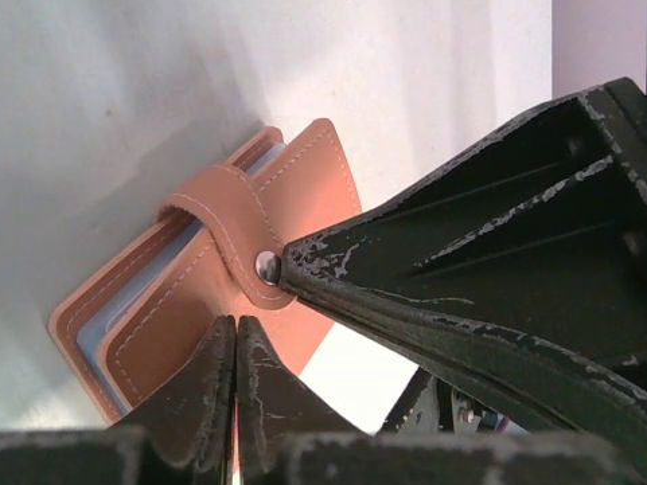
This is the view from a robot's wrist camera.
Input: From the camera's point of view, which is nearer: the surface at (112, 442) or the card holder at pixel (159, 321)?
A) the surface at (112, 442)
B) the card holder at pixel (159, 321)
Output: A
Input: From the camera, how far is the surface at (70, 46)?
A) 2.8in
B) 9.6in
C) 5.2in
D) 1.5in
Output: C
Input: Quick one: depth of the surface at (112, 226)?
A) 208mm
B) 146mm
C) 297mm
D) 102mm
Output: B
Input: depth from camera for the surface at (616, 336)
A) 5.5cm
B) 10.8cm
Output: B
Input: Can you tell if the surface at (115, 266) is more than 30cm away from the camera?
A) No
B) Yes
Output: A
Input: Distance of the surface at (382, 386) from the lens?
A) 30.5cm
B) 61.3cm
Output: A
